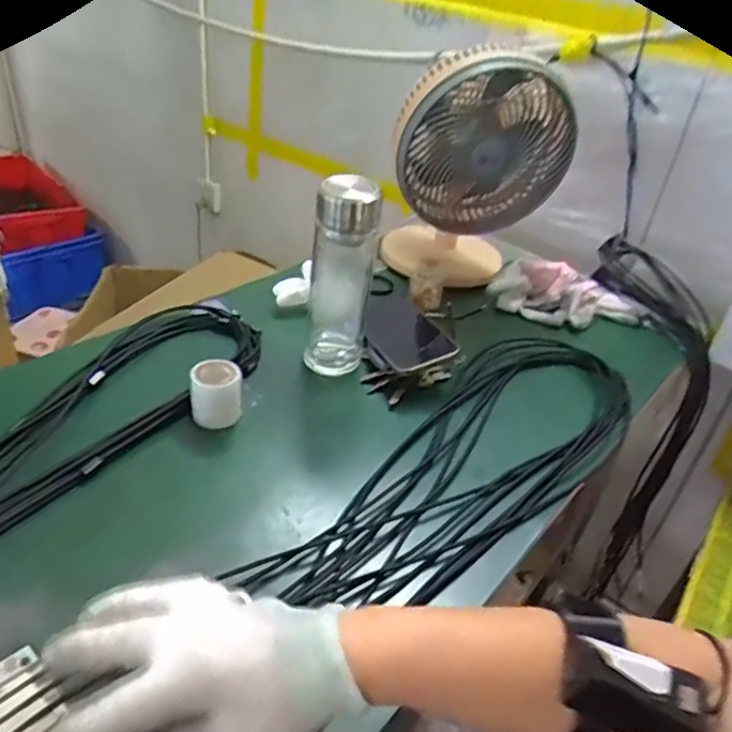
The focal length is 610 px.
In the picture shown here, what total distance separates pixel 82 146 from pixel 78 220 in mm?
248

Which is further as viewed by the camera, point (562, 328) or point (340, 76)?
point (340, 76)

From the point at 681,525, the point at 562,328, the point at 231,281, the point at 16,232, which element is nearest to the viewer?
the point at 562,328

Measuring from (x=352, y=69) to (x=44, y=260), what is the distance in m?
1.39

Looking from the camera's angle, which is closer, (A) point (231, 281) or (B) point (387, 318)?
(B) point (387, 318)

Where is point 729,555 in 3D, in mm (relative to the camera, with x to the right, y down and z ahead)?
(469, 245, 786)

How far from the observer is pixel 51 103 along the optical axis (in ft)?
6.70

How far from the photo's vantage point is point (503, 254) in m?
0.99

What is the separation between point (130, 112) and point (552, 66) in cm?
133.7

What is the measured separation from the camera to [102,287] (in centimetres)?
173.6

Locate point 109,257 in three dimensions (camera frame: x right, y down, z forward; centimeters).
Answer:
(-92.2, -39.1, 218.9)

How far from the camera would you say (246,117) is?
60.77 inches

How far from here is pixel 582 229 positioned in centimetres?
110.7

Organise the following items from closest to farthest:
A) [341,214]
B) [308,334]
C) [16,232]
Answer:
[341,214]
[308,334]
[16,232]

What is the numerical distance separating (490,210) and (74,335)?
125.3 centimetres

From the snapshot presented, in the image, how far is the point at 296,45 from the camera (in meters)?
1.35

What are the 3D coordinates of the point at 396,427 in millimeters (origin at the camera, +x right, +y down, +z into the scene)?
(32, 65, 645)

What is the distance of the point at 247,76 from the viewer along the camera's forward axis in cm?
149.3

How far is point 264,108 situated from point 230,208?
317 millimetres

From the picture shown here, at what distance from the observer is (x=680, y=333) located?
0.83 m

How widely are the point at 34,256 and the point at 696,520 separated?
2.09 meters

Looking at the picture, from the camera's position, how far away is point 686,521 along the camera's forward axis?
46.38 inches

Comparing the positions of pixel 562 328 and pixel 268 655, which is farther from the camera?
pixel 562 328
